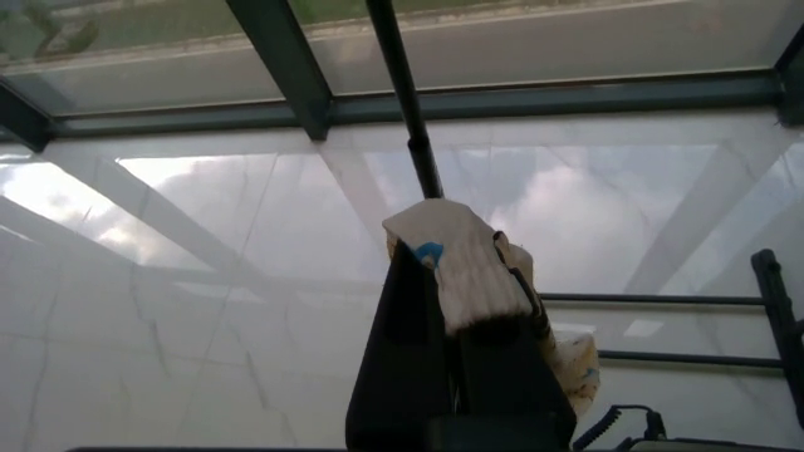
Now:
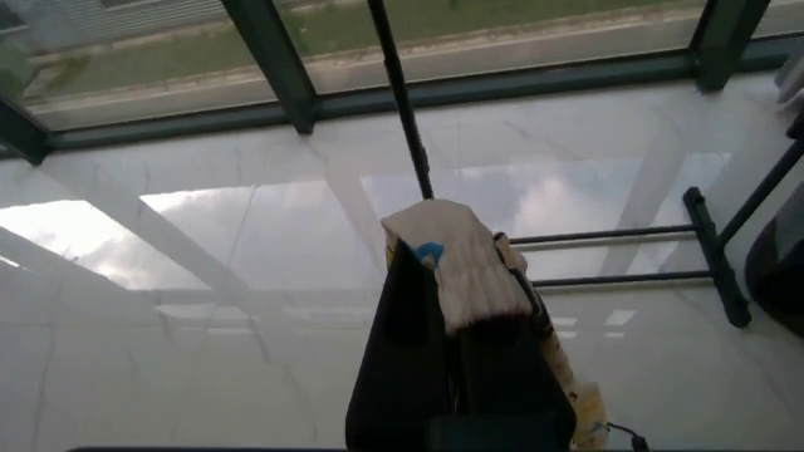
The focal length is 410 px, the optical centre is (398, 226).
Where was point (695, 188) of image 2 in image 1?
[769, 251]
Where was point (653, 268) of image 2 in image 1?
[710, 346]
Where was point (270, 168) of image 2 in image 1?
[279, 177]
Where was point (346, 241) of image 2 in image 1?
[356, 272]
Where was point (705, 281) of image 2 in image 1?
[773, 371]
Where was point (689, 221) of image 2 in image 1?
[757, 292]
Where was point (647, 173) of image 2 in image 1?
[707, 223]
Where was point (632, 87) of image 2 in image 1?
[697, 111]
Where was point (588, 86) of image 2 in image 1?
[644, 107]
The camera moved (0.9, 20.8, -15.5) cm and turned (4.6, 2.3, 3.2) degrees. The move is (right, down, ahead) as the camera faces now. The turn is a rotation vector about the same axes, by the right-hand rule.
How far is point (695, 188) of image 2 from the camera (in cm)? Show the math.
Same point in image 1: (769, 251)
Lens distortion: small
Corrected for the turn = (769, 251) rotated by (-4.6, -2.3, -3.2) degrees = (744, 263)
Shift in y = 263 - 188 = 75 px
Pixels from centre = 263 - 226 = 37 px
Depth = (focal length × move down - pixels from centre × move ahead) / shift = (410 × 20.8 - 37 × (-15.5)) / 75 = (8528 - (-573.5)) / 75 = 9101.5 / 75 = 121.4 cm
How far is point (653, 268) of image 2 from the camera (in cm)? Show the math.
Same point in image 1: (710, 346)
Lens distortion: small
Corrected for the turn = (710, 346) rotated by (-4.6, -2.3, -3.2) degrees = (699, 361)
Shift in y = 361 - 268 = 93 px
Pixels from centre = 361 - 226 = 135 px
Depth = (focal length × move down - pixels from centre × move ahead) / shift = (410 × 20.8 - 135 × (-15.5)) / 93 = (8528 - (-2092.5)) / 93 = 10620.5 / 93 = 114.2 cm
